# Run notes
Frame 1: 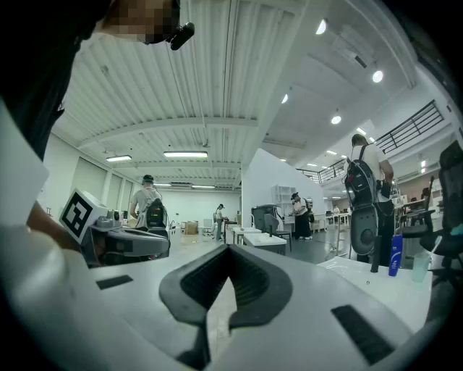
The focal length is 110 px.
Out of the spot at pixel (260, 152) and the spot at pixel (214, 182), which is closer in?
the spot at pixel (260, 152)
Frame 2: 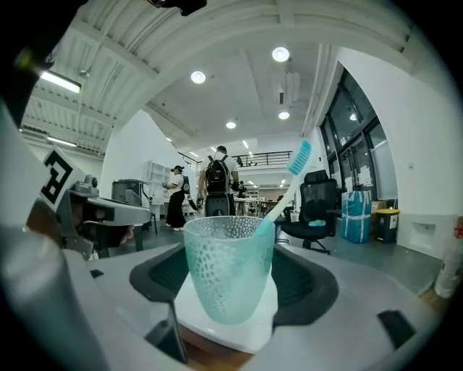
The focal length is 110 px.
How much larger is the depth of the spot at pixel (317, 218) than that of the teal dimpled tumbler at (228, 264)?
1.03 m
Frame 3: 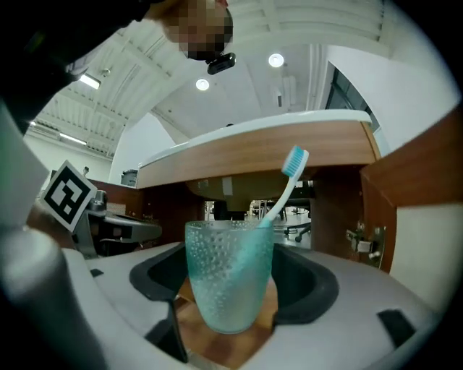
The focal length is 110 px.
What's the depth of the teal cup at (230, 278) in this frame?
0.06 m
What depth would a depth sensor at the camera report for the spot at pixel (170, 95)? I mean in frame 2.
3.74 m
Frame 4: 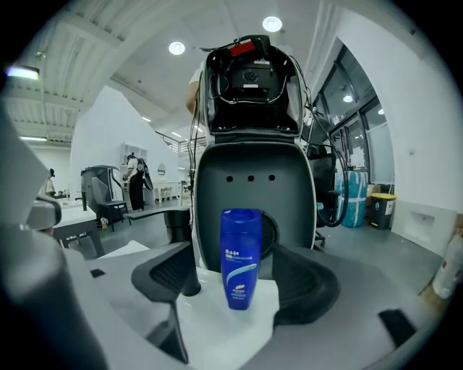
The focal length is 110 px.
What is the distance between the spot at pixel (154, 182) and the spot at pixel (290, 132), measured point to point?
4.20 m
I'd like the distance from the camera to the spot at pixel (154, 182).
3.35 m
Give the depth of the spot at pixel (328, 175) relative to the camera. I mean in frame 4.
0.86 m
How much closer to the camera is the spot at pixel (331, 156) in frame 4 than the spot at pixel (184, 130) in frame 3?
5.48 m
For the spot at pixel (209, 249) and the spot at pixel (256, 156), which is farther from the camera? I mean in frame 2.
the spot at pixel (256, 156)
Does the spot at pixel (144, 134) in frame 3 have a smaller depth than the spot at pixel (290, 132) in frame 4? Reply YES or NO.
NO
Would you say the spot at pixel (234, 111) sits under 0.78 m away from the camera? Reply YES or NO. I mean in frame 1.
NO
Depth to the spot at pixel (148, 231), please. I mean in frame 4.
1.36 m
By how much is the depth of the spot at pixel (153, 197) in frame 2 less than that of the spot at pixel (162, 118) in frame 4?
2.88 m
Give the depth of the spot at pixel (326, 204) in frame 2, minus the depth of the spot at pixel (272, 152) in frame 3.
0.91 m
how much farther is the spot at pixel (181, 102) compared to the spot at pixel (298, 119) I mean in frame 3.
4.22 m
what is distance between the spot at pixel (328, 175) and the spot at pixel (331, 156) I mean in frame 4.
0.19 m
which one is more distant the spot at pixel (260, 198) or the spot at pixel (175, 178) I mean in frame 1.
the spot at pixel (175, 178)
